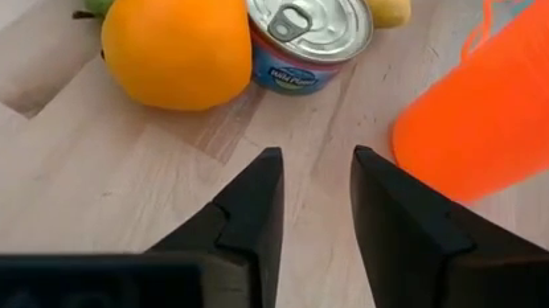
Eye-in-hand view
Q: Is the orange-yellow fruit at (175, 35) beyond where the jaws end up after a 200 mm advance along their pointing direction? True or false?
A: false
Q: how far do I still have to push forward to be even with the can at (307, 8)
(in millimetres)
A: 165 mm more.
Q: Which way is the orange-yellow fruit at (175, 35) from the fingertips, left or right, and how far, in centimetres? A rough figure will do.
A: 5 cm left, approximately.
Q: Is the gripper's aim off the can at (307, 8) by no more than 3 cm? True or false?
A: true
